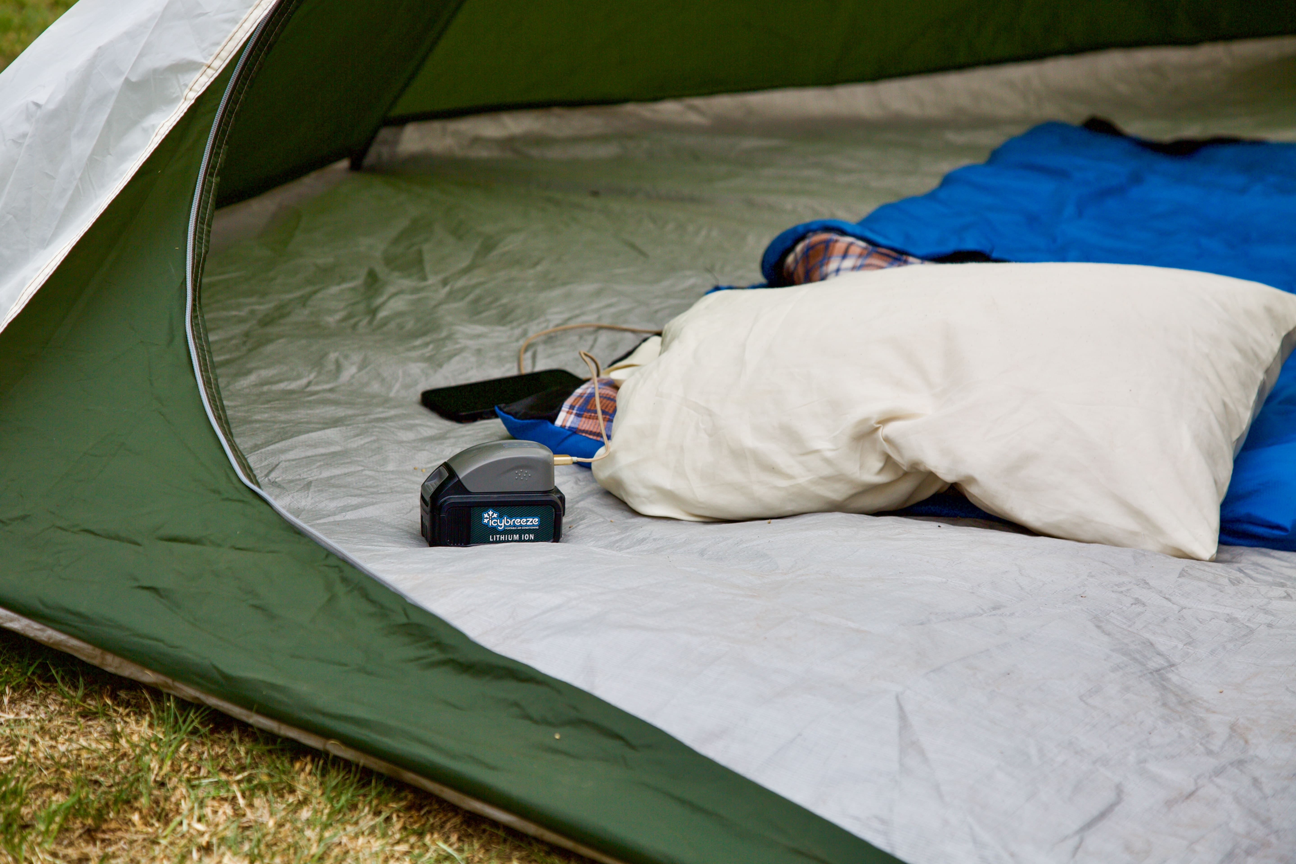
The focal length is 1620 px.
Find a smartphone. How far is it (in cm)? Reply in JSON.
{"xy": [495, 394], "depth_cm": 150.3}
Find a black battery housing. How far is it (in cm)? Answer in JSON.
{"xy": [489, 505], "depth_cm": 118.2}
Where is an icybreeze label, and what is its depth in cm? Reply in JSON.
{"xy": [511, 525], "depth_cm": 118.8}
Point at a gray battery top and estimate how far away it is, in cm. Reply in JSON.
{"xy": [504, 466], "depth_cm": 118.0}
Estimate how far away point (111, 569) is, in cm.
109.4
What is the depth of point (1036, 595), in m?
1.06
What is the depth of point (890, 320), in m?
1.22
